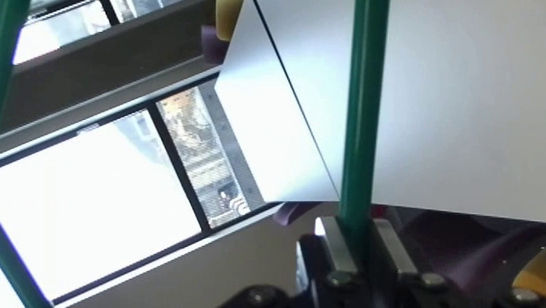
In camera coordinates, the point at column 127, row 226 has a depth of 355.4 centimeters.
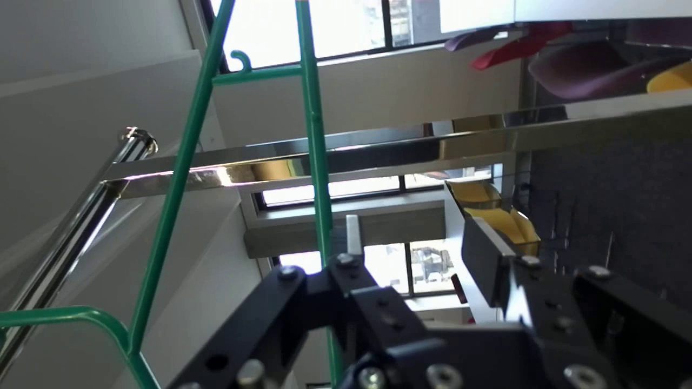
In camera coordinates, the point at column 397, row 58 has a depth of 328.3 centimeters.
